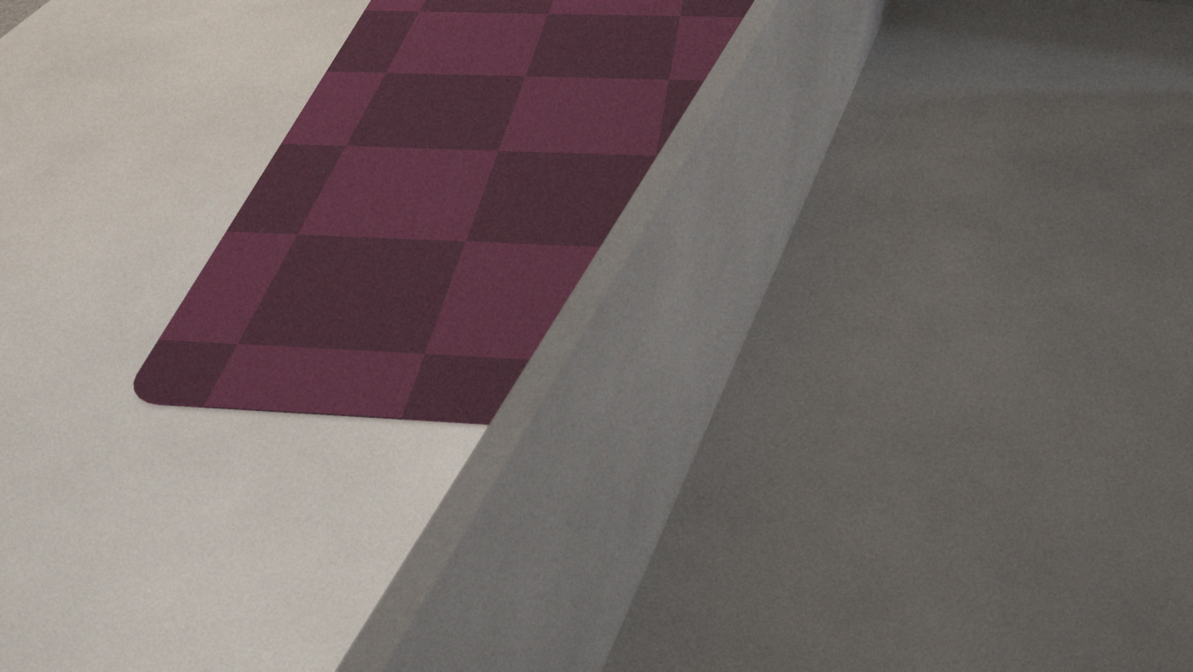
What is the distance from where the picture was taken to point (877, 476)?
0.24 m

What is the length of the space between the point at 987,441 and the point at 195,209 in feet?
0.68

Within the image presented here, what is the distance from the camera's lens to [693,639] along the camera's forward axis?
21.1 centimetres

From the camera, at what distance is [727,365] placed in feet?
0.85

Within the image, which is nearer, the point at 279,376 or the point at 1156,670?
the point at 1156,670

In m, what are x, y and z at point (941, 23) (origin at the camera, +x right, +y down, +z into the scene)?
(0.107, -0.097, 0.387)

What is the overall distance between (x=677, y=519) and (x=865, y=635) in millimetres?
41

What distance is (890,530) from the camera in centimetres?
22.8

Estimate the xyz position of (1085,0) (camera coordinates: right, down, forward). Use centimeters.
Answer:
(15.6, -10.7, 39.5)

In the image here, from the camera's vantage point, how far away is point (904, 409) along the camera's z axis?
25.2cm

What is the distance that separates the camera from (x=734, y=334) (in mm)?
259

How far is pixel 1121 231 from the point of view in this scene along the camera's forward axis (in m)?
0.30

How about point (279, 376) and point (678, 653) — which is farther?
point (279, 376)

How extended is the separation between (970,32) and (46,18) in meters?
0.31

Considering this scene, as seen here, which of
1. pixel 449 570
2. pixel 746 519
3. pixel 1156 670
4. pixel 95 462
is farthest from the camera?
pixel 95 462

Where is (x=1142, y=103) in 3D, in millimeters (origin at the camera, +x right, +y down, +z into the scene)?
(151, -64, 344)

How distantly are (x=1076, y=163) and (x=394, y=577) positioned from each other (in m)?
0.25

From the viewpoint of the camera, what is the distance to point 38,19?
42.4 centimetres

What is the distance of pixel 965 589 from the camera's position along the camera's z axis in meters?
0.22

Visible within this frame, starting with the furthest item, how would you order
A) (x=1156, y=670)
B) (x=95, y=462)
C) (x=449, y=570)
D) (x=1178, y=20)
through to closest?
(x=1178, y=20) → (x=95, y=462) → (x=1156, y=670) → (x=449, y=570)

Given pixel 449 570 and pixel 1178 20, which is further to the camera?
pixel 1178 20

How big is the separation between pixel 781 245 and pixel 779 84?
0.05 m
